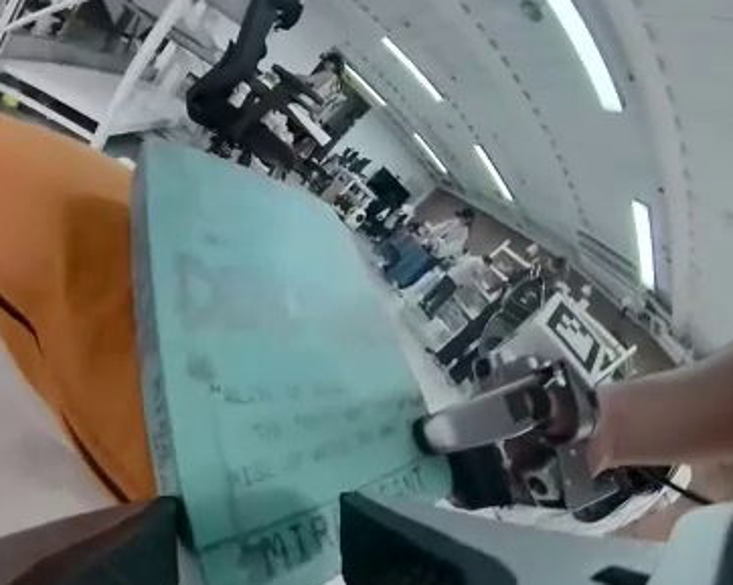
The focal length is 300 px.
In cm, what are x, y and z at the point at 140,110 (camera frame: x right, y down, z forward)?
(-100.5, -96.6, 116.2)

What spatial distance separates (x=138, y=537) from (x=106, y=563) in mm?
11

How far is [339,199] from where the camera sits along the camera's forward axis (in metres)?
6.030

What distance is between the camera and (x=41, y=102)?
648 mm

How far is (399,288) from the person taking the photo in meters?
4.806

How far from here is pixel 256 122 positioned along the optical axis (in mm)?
1203

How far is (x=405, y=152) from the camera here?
6.389m

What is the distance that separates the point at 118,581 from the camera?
0.035 meters

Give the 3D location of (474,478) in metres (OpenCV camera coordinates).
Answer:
(0.099, 0.148, 0.235)

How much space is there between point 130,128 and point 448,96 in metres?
5.431

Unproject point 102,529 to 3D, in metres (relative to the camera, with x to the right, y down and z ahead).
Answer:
(-0.057, 0.054, 0.039)

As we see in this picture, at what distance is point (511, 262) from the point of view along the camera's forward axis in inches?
233.29

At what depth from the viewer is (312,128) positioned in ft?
6.203

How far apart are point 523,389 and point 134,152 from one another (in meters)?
1.739

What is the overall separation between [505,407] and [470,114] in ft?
19.882

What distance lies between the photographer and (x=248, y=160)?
1.447 metres
